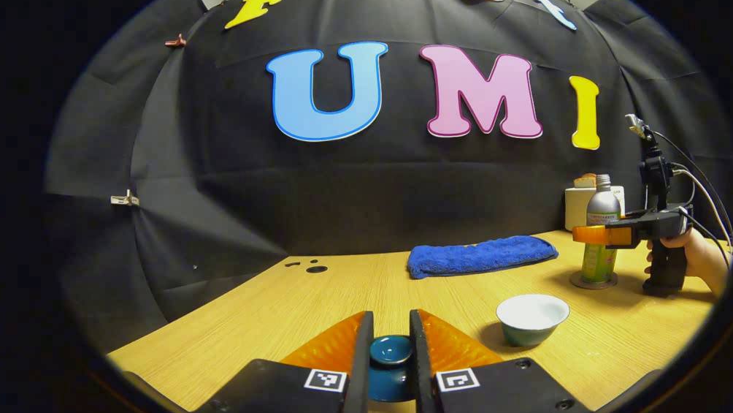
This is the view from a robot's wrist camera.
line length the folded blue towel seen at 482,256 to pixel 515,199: 27.1 cm
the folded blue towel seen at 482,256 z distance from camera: 46.2 cm
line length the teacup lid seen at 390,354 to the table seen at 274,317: 28.4 cm
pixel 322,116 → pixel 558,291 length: 65.3 cm
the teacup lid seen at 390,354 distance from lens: 9.6 cm
